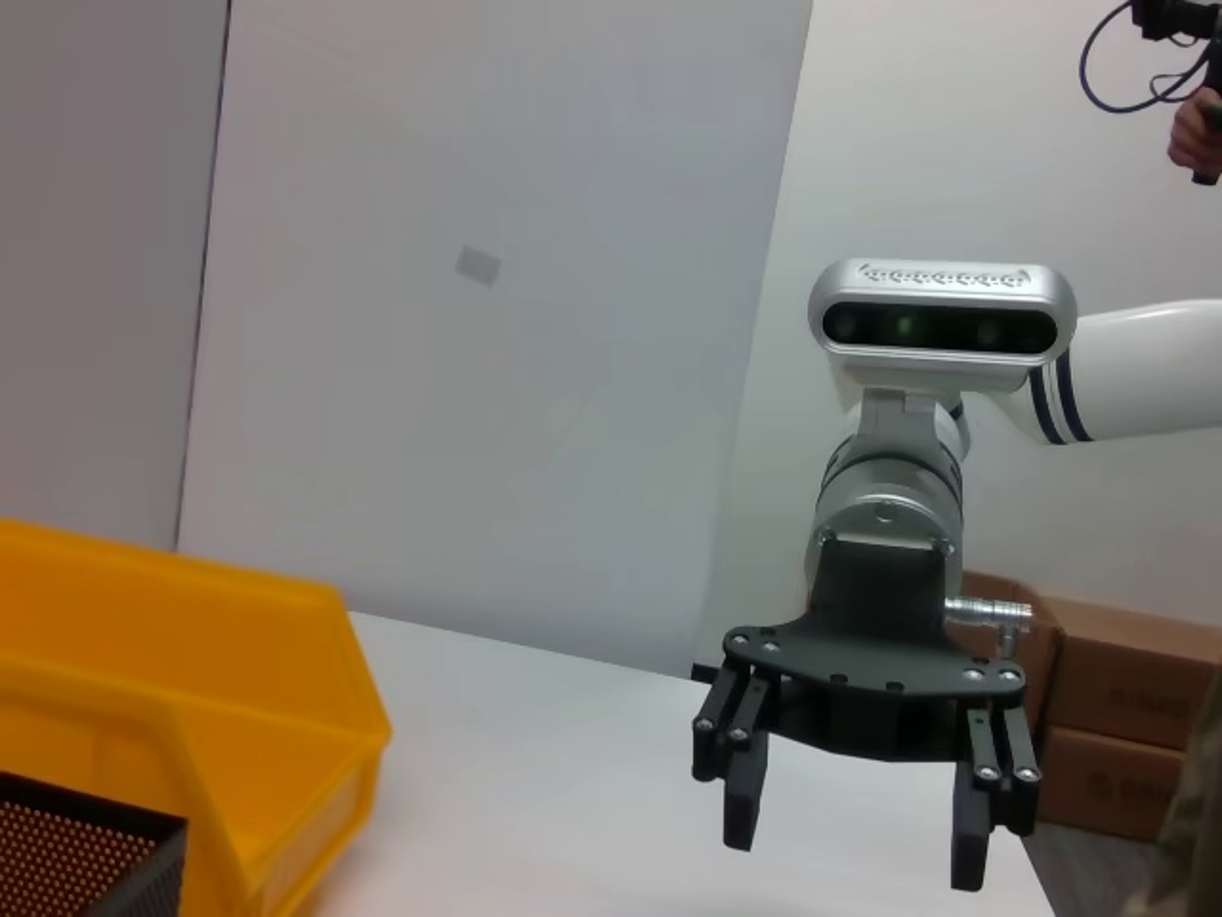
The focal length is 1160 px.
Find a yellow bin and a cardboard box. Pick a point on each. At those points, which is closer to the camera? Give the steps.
Yellow bin: at (201, 692), depth ≈ 51.9 cm
Cardboard box: at (1110, 784), depth ≈ 251.9 cm
Comparison: 51.9 < 251.9
Closer to the camera: yellow bin
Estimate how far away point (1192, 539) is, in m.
2.751
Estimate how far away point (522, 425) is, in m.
0.843
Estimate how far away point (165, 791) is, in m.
0.386
